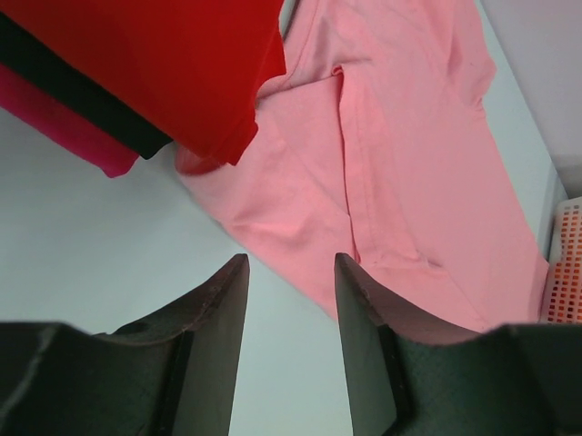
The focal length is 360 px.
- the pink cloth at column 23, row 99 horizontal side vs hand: left
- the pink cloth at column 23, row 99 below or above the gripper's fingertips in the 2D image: above
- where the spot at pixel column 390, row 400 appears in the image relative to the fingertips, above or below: below
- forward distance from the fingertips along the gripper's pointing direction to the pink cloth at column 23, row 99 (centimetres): 3.8
